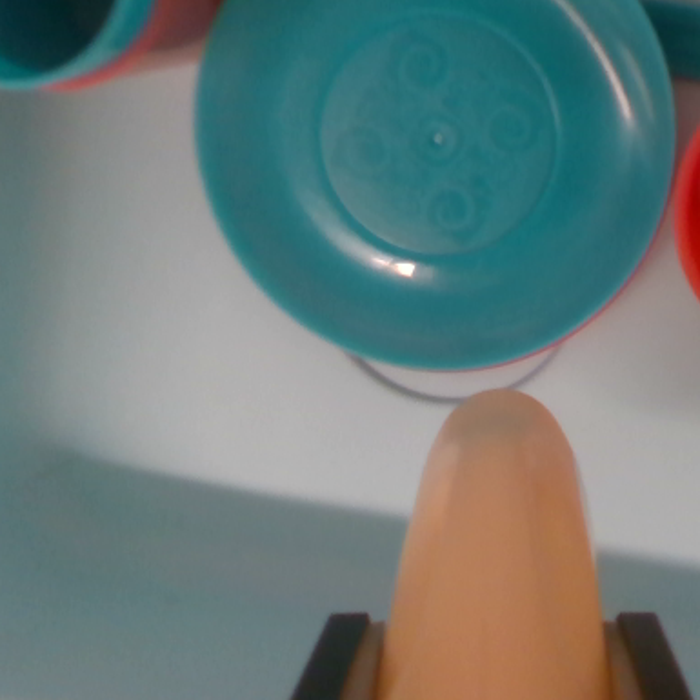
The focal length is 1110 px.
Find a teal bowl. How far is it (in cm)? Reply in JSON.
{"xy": [439, 110], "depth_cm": 31.0}
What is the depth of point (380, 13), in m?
0.303
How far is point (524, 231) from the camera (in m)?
0.315
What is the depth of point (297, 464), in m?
0.352
